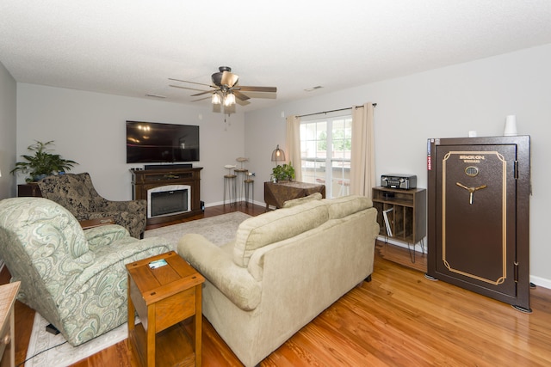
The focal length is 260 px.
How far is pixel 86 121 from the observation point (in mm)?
4512

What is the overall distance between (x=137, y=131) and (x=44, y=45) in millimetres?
2492

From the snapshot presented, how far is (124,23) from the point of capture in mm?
2143

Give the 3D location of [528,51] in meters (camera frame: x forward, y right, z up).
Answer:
(2.64, 2.60, 1.35)

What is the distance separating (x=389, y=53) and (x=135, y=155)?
184 inches

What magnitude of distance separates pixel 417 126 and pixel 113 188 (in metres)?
5.28

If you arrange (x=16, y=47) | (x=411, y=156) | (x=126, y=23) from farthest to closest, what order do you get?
(x=411, y=156), (x=16, y=47), (x=126, y=23)

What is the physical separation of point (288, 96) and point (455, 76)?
8.56 ft

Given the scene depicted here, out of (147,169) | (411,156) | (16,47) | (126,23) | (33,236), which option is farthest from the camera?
(147,169)

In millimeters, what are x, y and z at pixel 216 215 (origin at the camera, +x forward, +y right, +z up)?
(5453, -1252, -676)

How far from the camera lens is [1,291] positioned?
115 cm

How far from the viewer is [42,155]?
152 inches

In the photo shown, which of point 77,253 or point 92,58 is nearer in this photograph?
point 77,253

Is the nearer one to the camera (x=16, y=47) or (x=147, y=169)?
(x=16, y=47)

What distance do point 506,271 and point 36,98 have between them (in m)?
6.44

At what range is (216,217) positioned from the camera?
5289 mm

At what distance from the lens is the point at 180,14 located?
2008 mm

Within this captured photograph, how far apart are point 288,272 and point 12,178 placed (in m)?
4.37

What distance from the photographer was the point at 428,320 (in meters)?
2.11

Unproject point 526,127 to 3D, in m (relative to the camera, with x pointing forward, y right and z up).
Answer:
(2.68, 2.62, 0.58)

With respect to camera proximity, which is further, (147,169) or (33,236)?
(147,169)

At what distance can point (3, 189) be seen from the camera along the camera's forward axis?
315 cm

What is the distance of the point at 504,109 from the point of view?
2.82 meters
